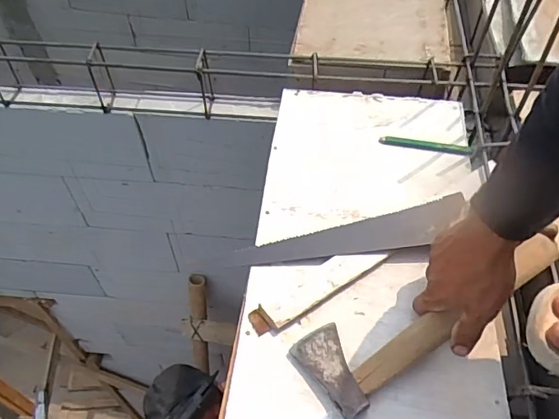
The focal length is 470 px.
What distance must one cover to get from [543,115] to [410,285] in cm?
25.4

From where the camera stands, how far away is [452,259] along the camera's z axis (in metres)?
0.47

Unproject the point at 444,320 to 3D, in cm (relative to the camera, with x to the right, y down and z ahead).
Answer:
(17.4, 11.7, 49.9)

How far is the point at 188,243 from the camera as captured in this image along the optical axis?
4.205 ft

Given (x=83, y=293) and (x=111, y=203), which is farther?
(x=83, y=293)

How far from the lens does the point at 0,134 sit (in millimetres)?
1008

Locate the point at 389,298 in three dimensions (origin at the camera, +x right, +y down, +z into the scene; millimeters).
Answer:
(132, 107, 567)

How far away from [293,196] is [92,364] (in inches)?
71.38

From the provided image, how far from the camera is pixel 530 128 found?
40.7 cm

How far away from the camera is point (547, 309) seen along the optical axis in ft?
1.69

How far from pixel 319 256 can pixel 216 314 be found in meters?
1.01

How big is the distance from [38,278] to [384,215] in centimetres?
131.9

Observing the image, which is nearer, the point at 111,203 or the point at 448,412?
the point at 448,412

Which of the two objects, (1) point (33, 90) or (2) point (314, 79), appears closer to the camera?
(2) point (314, 79)

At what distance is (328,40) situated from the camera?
36.49 inches

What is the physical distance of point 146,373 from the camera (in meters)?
2.10

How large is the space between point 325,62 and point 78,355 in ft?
5.78

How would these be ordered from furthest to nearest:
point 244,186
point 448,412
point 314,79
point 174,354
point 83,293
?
point 174,354 → point 83,293 → point 244,186 → point 314,79 → point 448,412

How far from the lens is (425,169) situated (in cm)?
70.2

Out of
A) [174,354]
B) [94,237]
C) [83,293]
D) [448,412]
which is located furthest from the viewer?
[174,354]

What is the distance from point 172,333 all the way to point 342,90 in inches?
49.29

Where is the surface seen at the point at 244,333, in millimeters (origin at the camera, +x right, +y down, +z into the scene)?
(-40, 142, 536)

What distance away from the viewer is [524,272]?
542 mm
